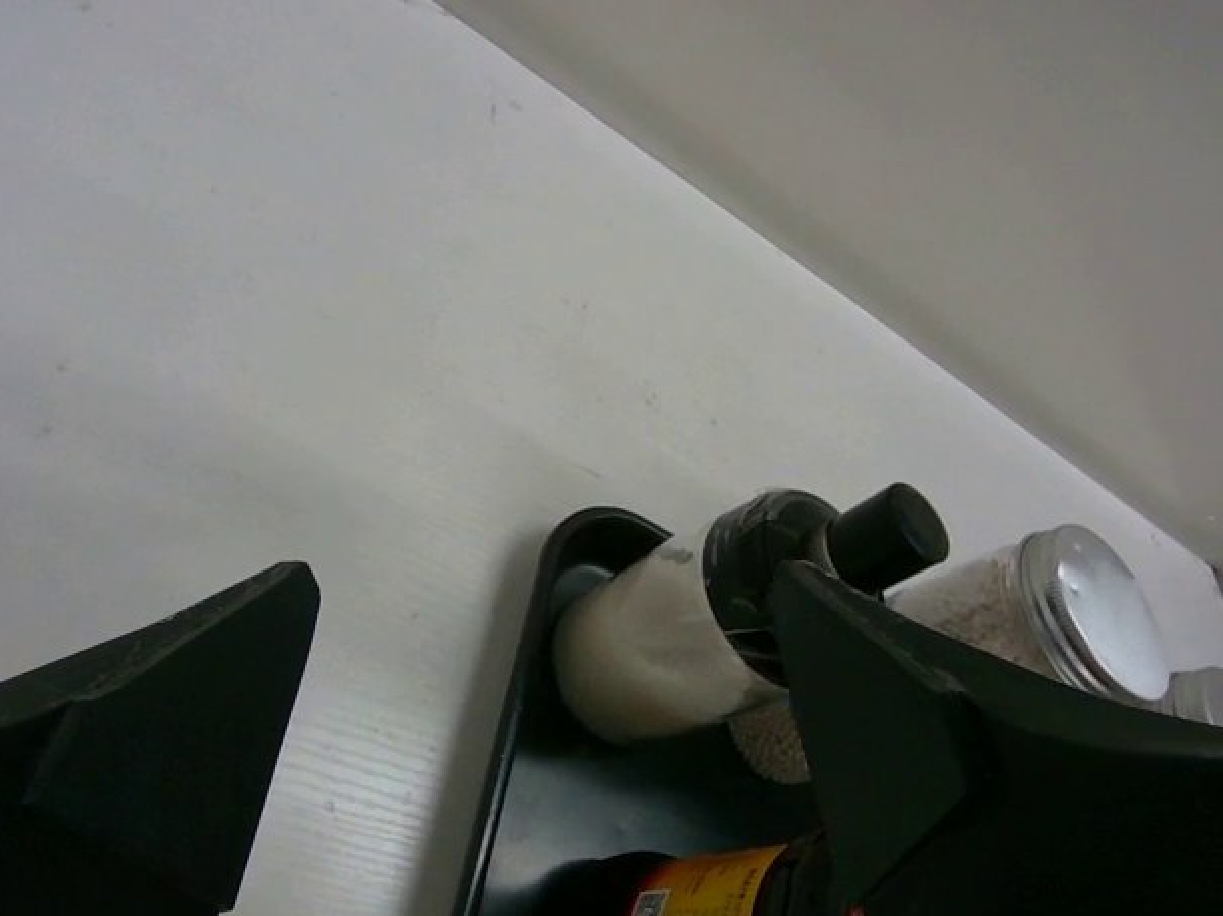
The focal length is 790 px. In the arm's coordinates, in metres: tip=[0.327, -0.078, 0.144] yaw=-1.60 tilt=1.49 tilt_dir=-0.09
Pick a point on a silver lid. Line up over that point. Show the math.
Silver lid: at (1087, 603)
Going straight down, the gripper lands at: (316, 747)
Offset right in the image ≈ 0.178 m
Offset up in the image ≈ 0.032 m
Image right, in the arm's axes = (cos(yaw), sin(yaw)) = (cos(-1.60), sin(-1.60)) = (-0.029, -1.000)
Image up, in the arm's axes = (-sin(yaw), cos(yaw)) = (1.000, -0.029)
Move = offset right × image right + offset up × image up = 0.178 × (-0.029, -1.000) + 0.032 × (1.000, -0.029) = (0.027, -0.179) m
New position = tip + move = (0.327, -0.078) + (0.027, -0.179) = (0.354, -0.257) m
Length of the move = √(0.027² + (-0.179)²) = 0.181 m
Lined up before moving (within 0.02 m)? 0.181 ≥ 0.02, so no
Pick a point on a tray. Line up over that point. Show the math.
Tray: at (569, 798)
Going straight down, the gripper lands at: (316, 747)
Offset right in the image ≈ 0.092 m
Offset up in the image ≈ -0.004 m
Image right, in the arm's axes = (cos(yaw), sin(yaw)) = (cos(-1.60), sin(-1.60)) = (-0.029, -1.000)
Image up, in the arm's axes = (-sin(yaw), cos(yaw)) = (1.000, -0.029)
Move = offset right × image right + offset up × image up = 0.092 × (-0.029, -1.000) + (-0.004) × (1.000, -0.029) = (-0.007, -0.092) m
New position = tip + move = (0.327, -0.078) + (-0.007, -0.092) = (0.320, -0.170) m
Length of the move = √((-0.007)² + (-0.092)²) = 0.092 m
Lined up before moving (within 0.02 m)? 0.092 ≥ 0.02, so no
